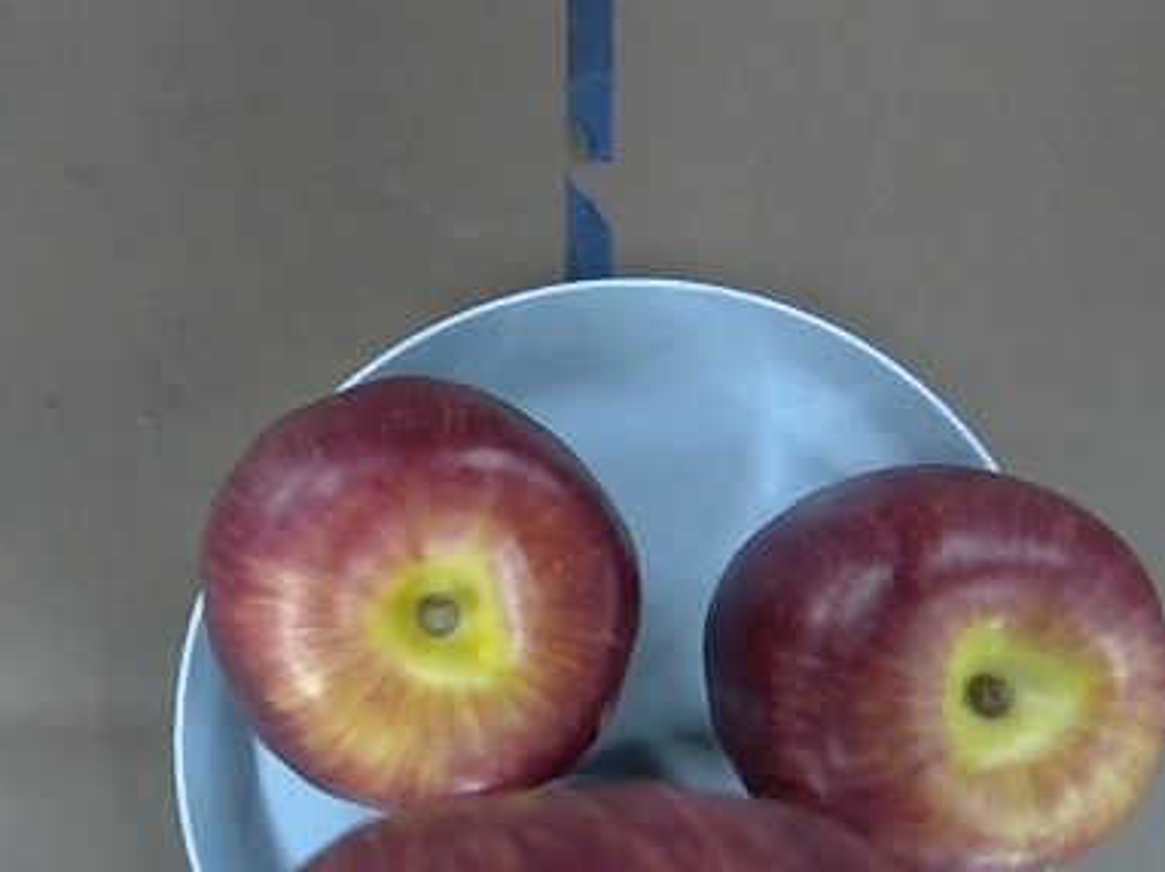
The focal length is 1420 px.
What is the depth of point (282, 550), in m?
0.229
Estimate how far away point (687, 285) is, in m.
0.281
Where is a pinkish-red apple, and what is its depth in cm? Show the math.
Pixel: (934, 650)
Opposite edges: (737, 553), (1152, 772)
Span in the image = √((1152 - 737)² + (772 - 553)²) = 469 px
True span ≈ 7.9 cm
Depth = focal length × true span / span in the image = 1420 × 7.9 / 469 = 23.9 cm
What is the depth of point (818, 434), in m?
0.297
